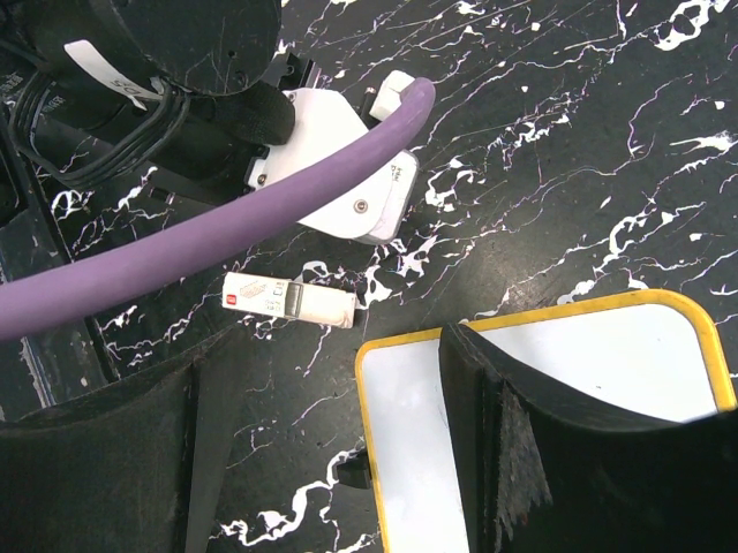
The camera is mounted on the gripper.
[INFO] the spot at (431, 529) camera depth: 27.1 cm.
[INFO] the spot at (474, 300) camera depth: 32.8 cm.
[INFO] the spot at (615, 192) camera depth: 31.1 cm.
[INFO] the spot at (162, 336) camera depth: 39.2 cm.
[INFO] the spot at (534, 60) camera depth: 33.4 cm.
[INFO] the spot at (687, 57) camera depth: 30.8 cm.
